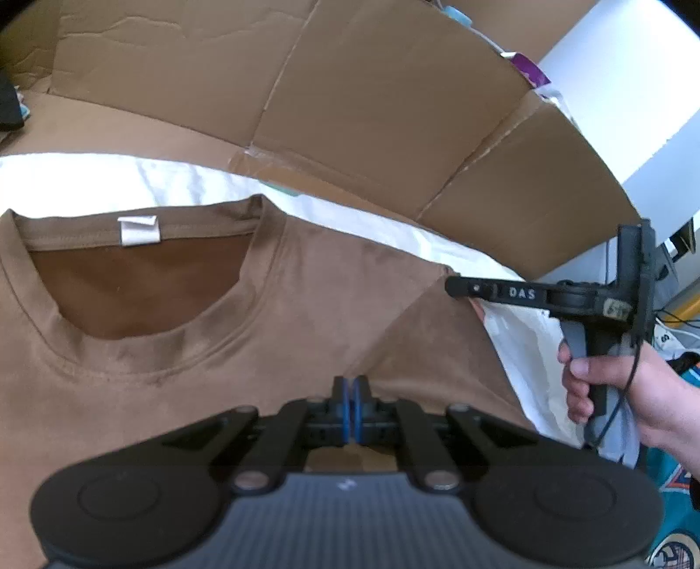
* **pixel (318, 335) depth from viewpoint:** 201 millimetres
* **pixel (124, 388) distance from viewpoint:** 127 millimetres
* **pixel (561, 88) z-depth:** 383 millimetres
